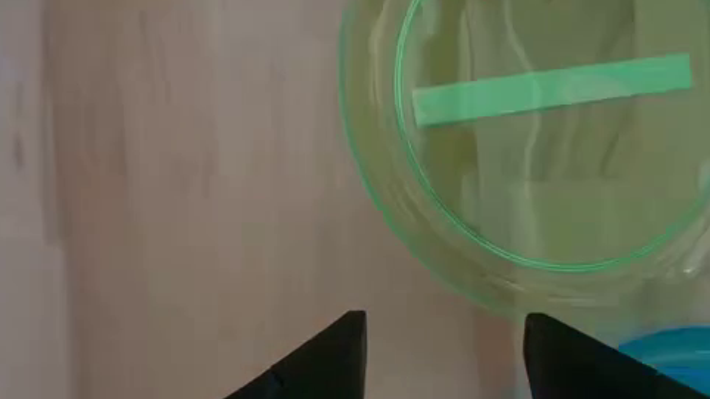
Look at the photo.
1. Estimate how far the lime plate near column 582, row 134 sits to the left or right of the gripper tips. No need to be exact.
5 centimeters to the right
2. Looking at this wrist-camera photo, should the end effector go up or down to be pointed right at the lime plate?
Up
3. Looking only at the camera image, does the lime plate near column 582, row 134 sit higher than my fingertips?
Yes
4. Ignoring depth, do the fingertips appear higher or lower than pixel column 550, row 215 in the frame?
Lower
